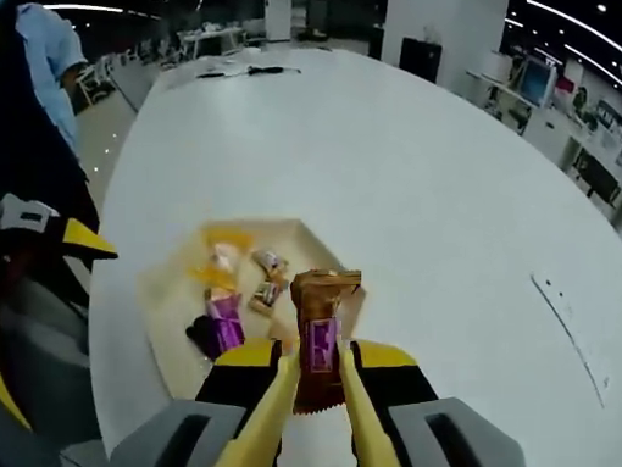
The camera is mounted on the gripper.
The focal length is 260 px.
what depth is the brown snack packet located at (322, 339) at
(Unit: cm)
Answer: 12 centimeters or so.
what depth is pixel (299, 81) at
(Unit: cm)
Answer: 77 centimeters or so.
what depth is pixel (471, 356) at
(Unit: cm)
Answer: 21 centimeters or so.
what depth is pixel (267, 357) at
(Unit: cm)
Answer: 9 centimeters or so.
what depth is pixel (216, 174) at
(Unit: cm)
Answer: 40 centimeters or so.
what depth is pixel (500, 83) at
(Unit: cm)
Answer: 159 centimeters or so.
